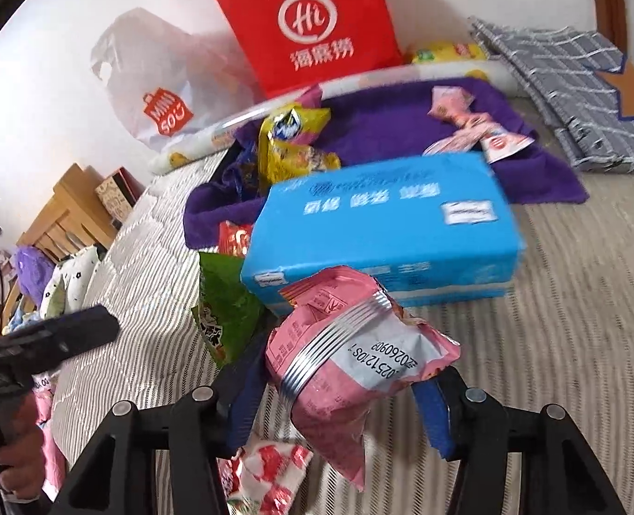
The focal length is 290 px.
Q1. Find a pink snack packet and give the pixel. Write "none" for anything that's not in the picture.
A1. (347,368)

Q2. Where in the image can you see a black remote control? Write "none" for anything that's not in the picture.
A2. none

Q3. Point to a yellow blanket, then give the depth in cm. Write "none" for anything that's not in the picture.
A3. none

